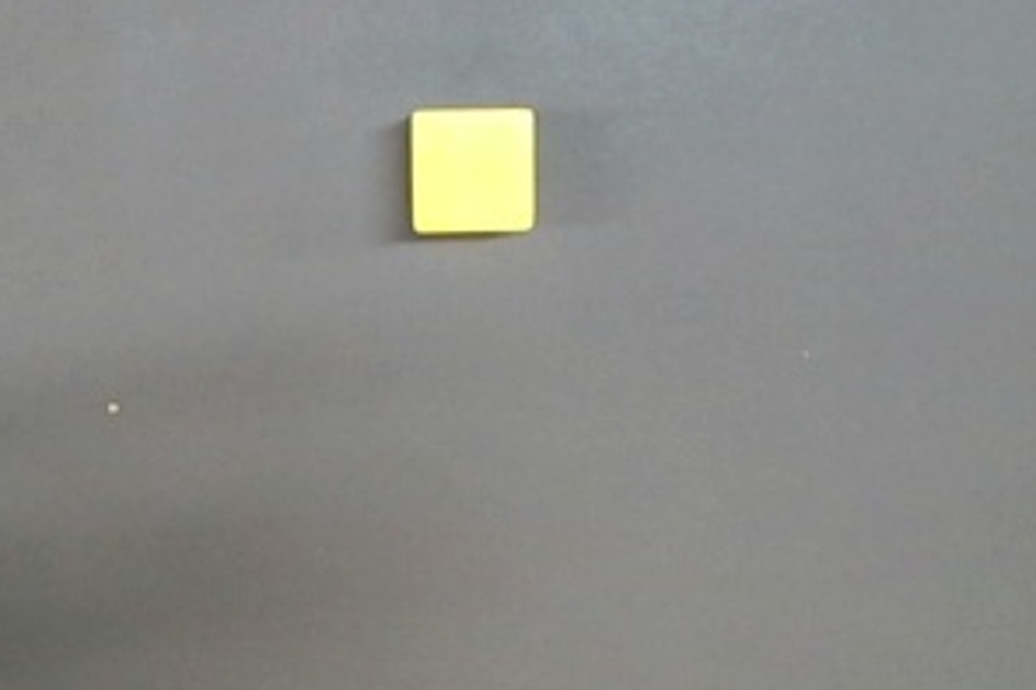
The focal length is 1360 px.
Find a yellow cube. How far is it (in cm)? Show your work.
Pixel: (470, 148)
Edge pixels: (411, 171), (533, 171)
Size in the image = 533 - 411 = 122 px
True size ≈ 5.0 cm
Distance = focal length × true size / size in the image = 1360 × 5.0 / 122 = 55.7 cm
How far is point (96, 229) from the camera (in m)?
0.605
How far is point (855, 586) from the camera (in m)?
0.616
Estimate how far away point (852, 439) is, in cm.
60.7
